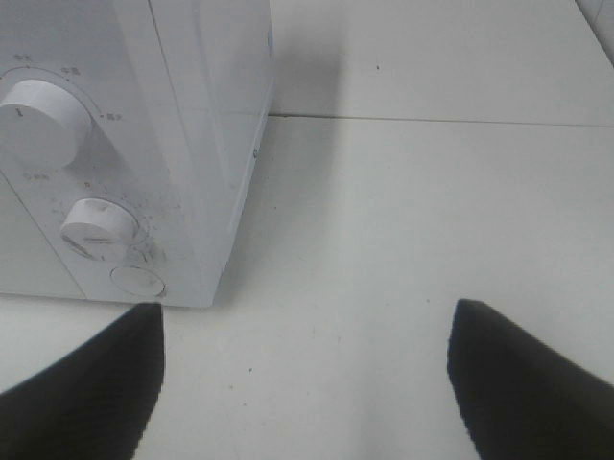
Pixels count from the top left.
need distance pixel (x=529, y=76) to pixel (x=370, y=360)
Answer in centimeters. My estimate is 41.1 centimeters.
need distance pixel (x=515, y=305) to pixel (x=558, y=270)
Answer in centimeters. My estimate is 5.3 centimeters.
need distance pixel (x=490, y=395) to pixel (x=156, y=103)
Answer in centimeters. My estimate is 18.7 centimeters.
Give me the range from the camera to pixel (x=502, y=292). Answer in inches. I'd estimate 14.5 inches.
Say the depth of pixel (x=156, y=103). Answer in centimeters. Roughly 22.4 centimeters from the viewpoint.
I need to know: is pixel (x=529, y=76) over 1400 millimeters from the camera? No.
